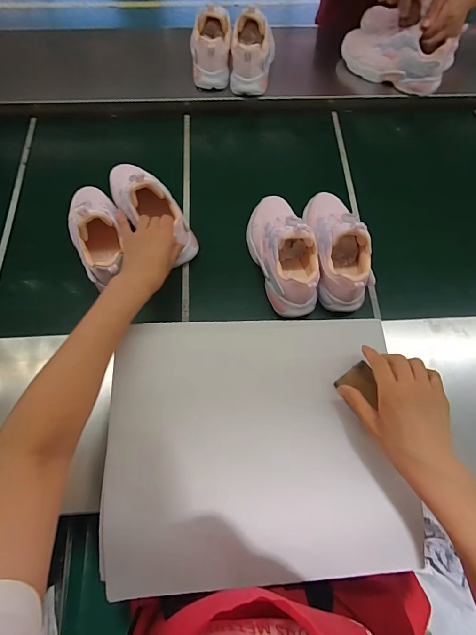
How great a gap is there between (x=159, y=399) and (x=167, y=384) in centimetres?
2.0

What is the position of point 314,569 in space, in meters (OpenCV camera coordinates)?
(0.081, 0.266, 0.357)

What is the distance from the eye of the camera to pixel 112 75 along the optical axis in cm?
224.5

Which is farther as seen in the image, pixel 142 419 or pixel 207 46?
pixel 207 46

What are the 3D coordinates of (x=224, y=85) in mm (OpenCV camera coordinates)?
(-27, -475, 694)

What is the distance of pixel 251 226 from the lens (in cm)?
58.9

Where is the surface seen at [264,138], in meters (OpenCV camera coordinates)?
(0.066, -0.441, 0.837)

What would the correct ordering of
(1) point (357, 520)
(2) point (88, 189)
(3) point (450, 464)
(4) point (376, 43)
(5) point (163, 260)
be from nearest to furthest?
(3) point (450, 464), (1) point (357, 520), (5) point (163, 260), (2) point (88, 189), (4) point (376, 43)

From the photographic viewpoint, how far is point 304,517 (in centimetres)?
37.7

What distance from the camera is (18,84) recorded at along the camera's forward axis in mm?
1927

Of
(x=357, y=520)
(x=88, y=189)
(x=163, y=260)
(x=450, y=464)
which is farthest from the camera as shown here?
(x=88, y=189)

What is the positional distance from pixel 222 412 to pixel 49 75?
8.204ft

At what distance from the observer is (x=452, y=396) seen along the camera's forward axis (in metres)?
0.489

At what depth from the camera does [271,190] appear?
3.086 ft

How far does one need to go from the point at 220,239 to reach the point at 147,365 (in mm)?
610

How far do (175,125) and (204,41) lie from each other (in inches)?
7.03

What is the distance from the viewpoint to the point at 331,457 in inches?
15.64

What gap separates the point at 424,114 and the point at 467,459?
0.753m

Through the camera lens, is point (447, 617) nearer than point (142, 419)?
No

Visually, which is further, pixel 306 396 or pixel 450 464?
pixel 306 396

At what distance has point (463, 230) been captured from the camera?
734 mm

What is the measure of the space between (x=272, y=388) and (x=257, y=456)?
0.267 ft

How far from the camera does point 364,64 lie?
0.706m
